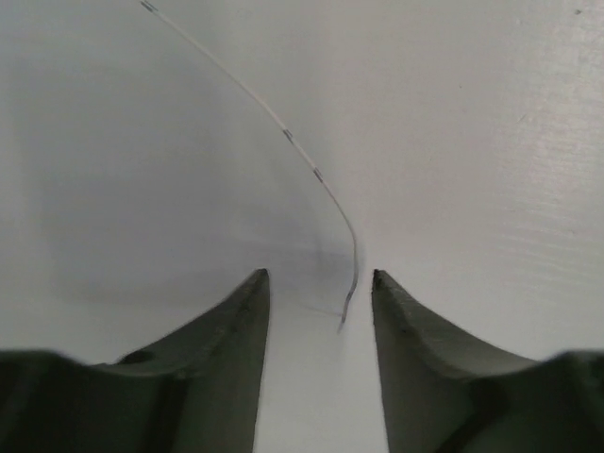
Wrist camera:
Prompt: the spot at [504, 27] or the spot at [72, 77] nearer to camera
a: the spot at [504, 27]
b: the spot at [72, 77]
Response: a: the spot at [504, 27]

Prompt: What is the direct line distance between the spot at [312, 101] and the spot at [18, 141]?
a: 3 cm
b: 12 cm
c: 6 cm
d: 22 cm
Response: b: 12 cm

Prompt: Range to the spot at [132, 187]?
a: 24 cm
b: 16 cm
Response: b: 16 cm

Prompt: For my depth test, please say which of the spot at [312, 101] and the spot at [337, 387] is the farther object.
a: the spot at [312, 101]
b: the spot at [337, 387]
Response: b: the spot at [337, 387]

